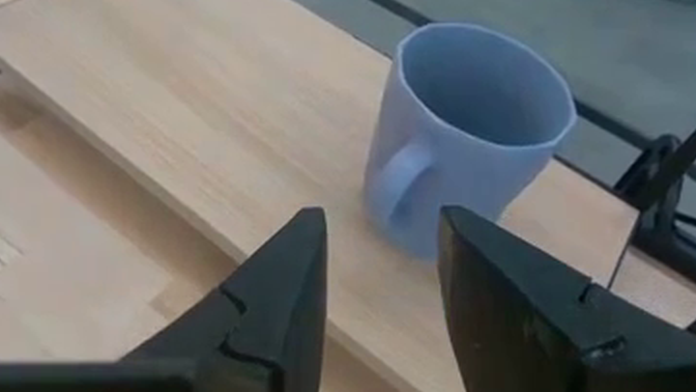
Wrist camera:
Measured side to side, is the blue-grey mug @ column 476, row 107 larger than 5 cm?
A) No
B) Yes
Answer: B)
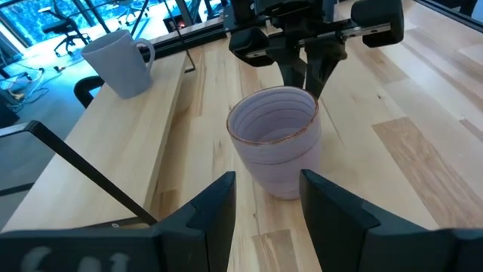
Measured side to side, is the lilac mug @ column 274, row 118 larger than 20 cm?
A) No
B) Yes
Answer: A)
